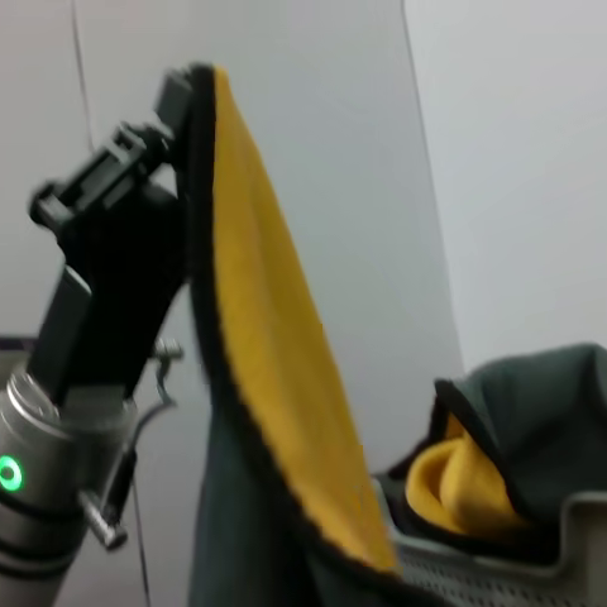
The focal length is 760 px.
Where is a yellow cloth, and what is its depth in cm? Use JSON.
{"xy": [454, 486], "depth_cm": 38.6}
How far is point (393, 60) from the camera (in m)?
0.935
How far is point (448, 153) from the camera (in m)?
0.897
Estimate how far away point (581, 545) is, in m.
0.351
